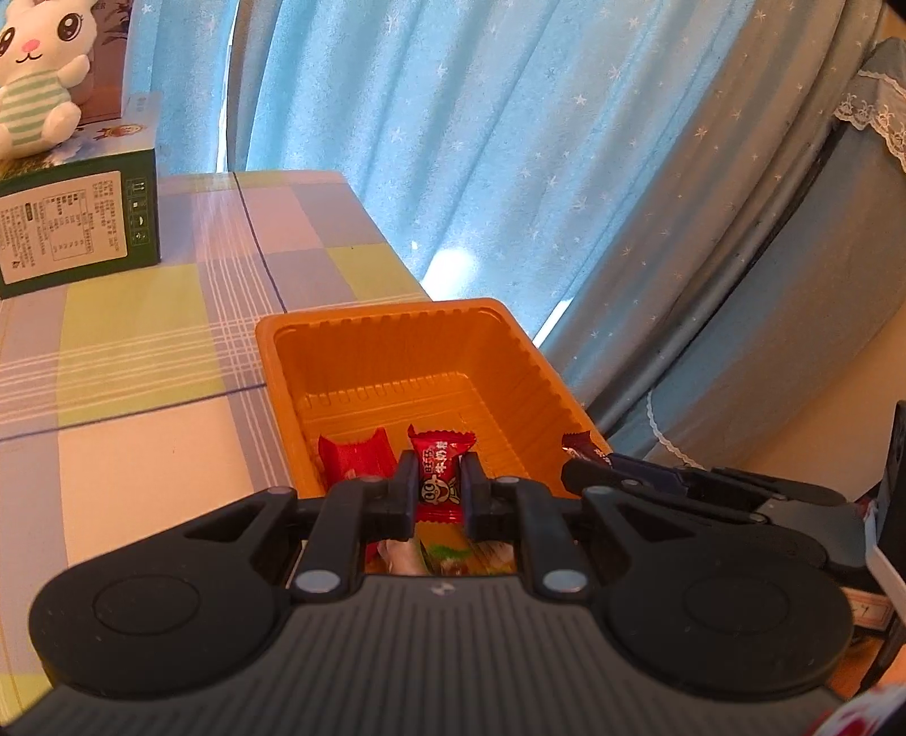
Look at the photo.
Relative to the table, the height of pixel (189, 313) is 0 millimetres.
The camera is 270 millimetres above the table.
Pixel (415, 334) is 45 millimetres above the table.
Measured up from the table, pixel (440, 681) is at 216 millimetres.
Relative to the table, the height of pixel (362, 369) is 19 millimetres.
